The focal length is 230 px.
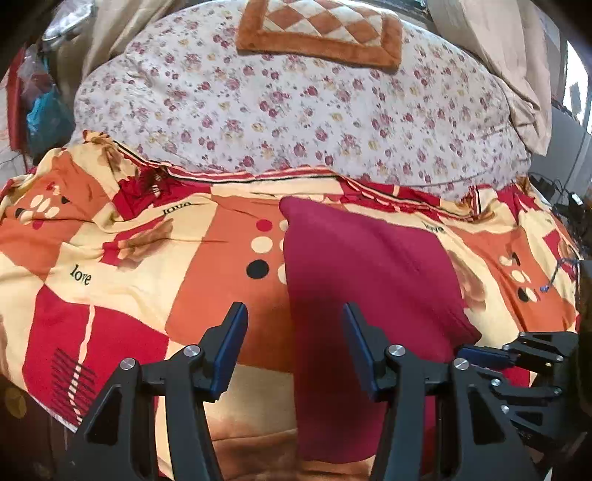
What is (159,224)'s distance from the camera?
32.8cm

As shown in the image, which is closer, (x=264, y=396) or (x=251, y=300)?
(x=264, y=396)

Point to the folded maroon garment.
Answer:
[370, 281]

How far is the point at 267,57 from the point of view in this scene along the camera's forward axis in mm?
381

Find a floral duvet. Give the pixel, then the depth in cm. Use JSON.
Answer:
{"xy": [296, 110], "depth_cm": 42.8}

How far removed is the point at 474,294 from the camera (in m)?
0.27

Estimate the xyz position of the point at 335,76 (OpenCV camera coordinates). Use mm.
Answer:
(90, -394, 409)

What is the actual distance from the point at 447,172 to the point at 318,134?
0.36 metres

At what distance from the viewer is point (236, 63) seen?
387mm

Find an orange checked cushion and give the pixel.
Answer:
(318,33)

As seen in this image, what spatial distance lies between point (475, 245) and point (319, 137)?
408 millimetres

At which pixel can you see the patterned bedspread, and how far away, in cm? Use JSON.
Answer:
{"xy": [129, 259], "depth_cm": 26.6}

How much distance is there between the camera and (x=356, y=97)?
426 millimetres

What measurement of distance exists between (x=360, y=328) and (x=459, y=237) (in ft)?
1.47

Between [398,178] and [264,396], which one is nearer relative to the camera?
[264,396]

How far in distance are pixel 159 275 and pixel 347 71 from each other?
0.56 meters

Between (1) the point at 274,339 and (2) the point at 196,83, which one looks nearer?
(1) the point at 274,339

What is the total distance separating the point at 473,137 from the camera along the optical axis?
0.48 m

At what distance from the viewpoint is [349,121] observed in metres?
0.44

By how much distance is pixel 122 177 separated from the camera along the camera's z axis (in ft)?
1.18

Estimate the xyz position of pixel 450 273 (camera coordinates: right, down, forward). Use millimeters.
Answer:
(164, 28, 202)
